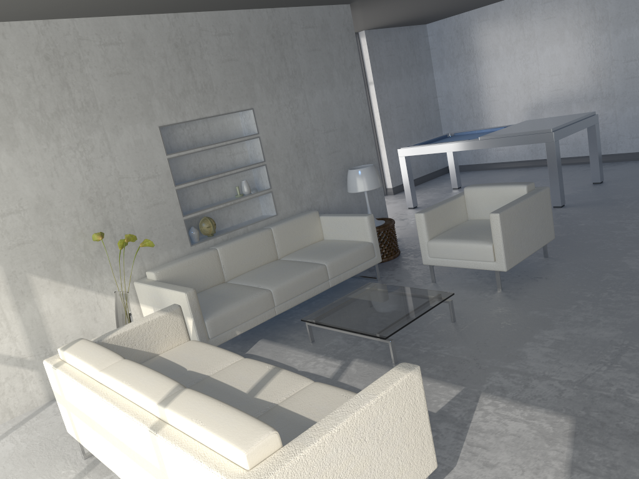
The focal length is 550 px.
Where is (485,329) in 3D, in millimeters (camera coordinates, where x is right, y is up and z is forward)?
(1058, -572, 3533)

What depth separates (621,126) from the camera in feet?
24.6

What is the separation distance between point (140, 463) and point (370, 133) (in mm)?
4434

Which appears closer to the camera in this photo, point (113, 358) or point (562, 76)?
point (113, 358)

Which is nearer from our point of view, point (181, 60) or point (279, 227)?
point (181, 60)

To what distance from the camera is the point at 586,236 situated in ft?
16.0

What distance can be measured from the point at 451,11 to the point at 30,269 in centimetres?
684

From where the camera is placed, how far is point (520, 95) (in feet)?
27.5

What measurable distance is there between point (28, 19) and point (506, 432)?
3778mm

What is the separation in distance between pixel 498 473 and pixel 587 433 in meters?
0.45

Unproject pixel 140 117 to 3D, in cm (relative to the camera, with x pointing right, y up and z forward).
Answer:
(-136, 93, 420)

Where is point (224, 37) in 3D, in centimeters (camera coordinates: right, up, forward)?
(-80, 171, 468)

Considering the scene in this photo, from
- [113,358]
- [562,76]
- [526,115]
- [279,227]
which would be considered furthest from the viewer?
[526,115]

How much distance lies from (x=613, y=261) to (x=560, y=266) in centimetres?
37

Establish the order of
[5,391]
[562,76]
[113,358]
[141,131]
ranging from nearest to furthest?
[113,358]
[5,391]
[141,131]
[562,76]

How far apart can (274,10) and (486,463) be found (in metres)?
4.19

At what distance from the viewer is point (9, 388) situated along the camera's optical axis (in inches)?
144

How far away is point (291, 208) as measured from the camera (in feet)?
17.1

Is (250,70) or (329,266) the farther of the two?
(250,70)

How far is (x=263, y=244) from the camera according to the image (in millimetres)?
4721

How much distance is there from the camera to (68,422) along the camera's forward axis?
2.90 meters

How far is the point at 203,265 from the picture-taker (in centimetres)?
434

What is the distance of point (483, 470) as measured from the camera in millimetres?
2284
